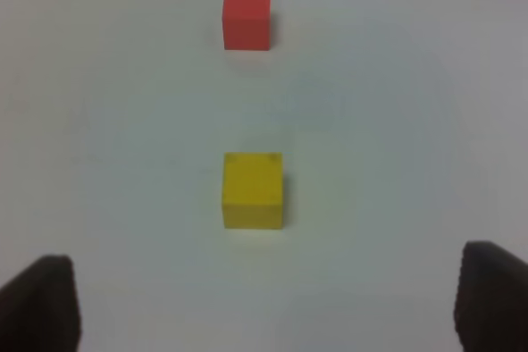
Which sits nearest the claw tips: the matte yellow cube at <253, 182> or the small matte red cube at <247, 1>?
matte yellow cube
